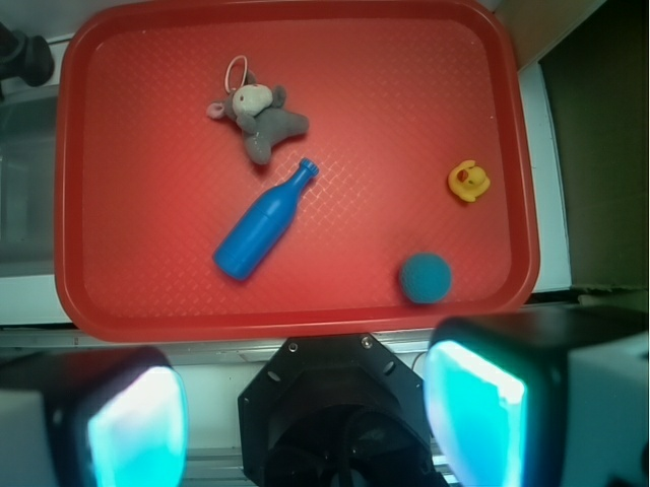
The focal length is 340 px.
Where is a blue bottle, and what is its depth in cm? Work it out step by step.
Pixel: (267, 218)
Edge pixels: (224, 272), (313, 162)
Span in the image = sqrt((313 - 224)^2 + (272 - 162)^2) = 141 px
Physical span ≈ 11.0 cm
Distance from the camera = focal length * physical span / span in the image = 340 * 11.0 / 141 = 26.5 cm
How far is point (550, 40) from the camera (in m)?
0.237
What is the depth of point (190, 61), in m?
0.292
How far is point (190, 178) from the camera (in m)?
0.284
